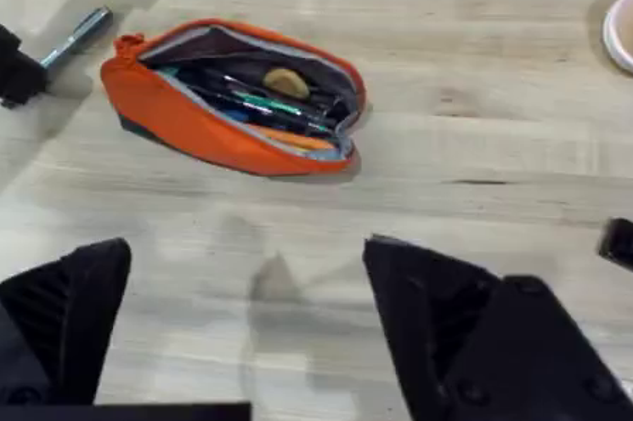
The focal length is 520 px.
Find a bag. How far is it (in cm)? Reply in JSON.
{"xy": [170, 109], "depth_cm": 42.7}
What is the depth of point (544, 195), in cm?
44.4
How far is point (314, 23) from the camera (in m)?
0.487
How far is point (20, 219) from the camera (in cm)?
50.0
